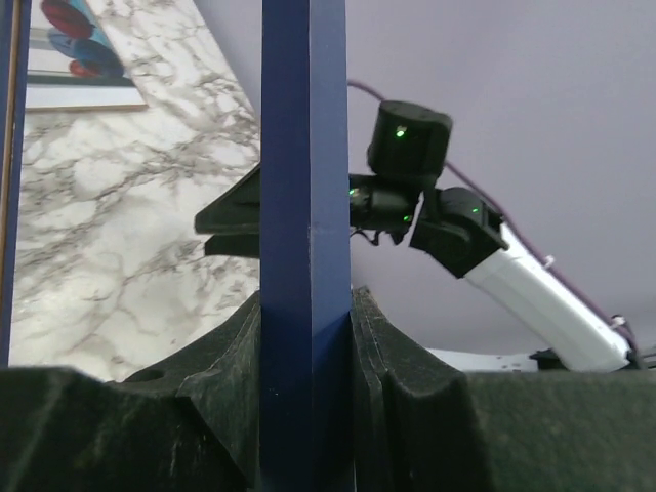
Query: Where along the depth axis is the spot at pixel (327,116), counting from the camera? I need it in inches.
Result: 4.8 in
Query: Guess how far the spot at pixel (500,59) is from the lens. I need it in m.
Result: 0.626 m
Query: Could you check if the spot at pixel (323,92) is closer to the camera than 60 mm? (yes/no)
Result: no
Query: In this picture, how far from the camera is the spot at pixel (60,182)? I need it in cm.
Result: 45.3 cm
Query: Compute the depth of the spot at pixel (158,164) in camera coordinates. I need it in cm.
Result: 57.1 cm
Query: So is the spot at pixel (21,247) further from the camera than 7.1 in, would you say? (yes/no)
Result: yes
